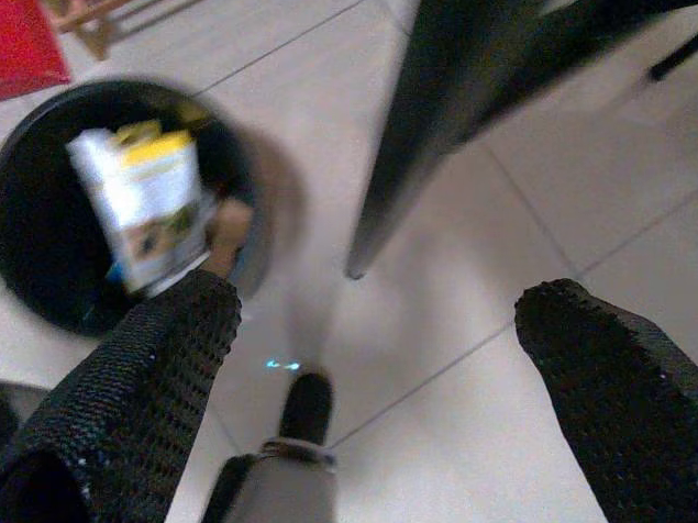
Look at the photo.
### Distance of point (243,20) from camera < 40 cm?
nope

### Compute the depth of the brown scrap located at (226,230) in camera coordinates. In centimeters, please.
approx. 63.4 cm

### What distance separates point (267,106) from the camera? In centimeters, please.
approx. 68.5 cm

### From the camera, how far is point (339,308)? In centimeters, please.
approx. 65.4 cm

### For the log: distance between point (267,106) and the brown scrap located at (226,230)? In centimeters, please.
approx. 20.9 cm

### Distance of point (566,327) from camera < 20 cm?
yep

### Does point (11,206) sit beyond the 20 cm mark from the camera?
yep

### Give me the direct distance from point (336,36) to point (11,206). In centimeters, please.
approx. 51.3 cm

